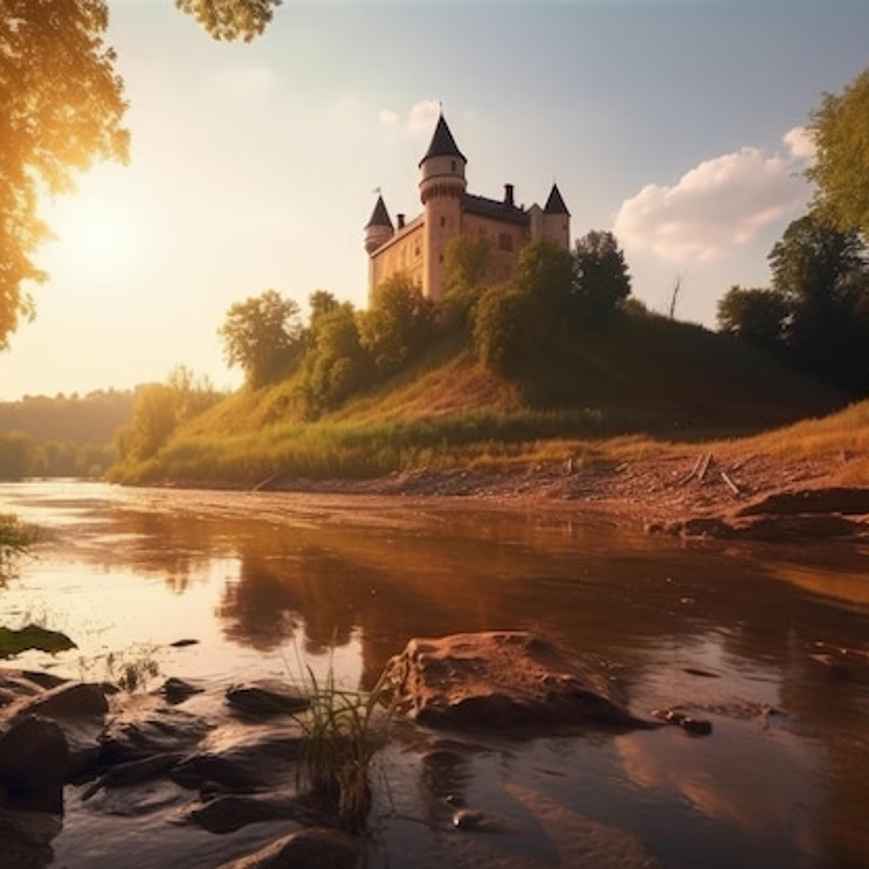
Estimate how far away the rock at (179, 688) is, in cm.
666.4
